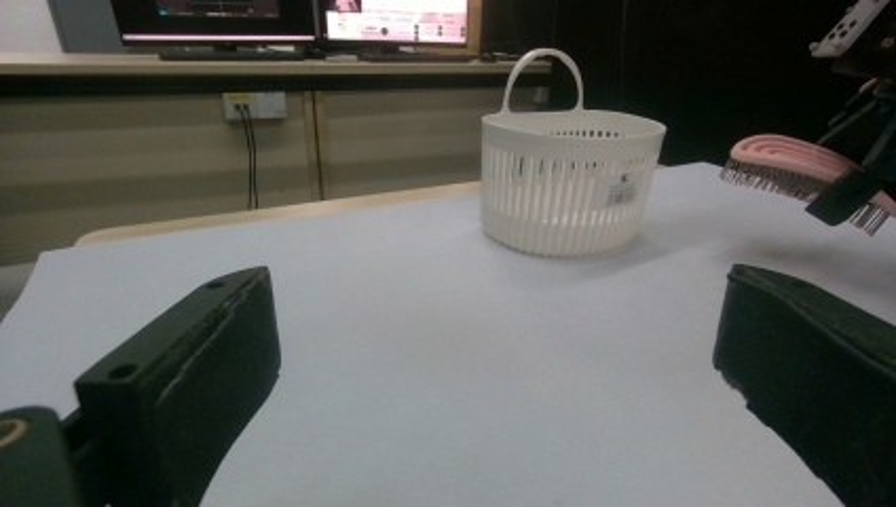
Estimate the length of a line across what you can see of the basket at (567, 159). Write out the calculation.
True size ~ 14.1 cm
Opposite edges: (482, 135), (650, 181)
Size in pixels = sqrt((650 - 482)**2 + (181 - 135)**2) = 174 px
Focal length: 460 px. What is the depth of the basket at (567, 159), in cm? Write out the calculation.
Distance = focal length * true size / size in pixels = 460 * 14.1 / 174 = 37.3 cm
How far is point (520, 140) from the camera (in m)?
0.35
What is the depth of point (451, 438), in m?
0.21
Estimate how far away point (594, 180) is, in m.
0.34
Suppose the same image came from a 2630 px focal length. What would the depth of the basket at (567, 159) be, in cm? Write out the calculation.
Distance = focal length * true size / size in pixels = 2630 * 14.1 / 174 = 213.1 cm
